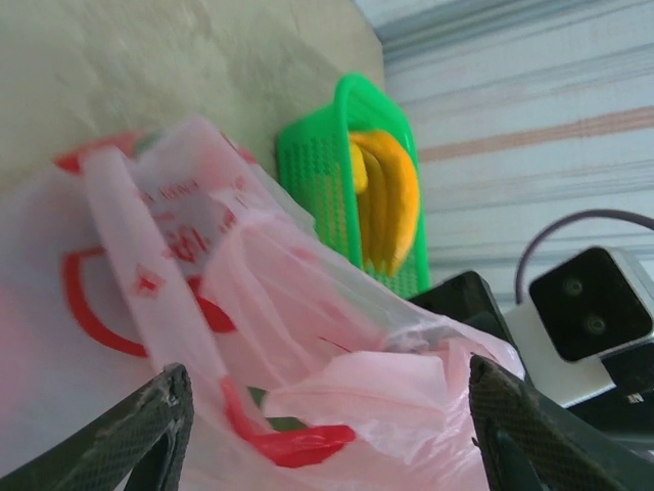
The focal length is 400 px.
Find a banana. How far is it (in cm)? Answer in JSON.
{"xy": [395, 164], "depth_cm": 49.5}
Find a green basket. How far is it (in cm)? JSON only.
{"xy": [314, 145], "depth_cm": 39.0}
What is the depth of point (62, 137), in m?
0.231
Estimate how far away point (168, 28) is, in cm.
30.9
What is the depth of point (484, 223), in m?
0.771
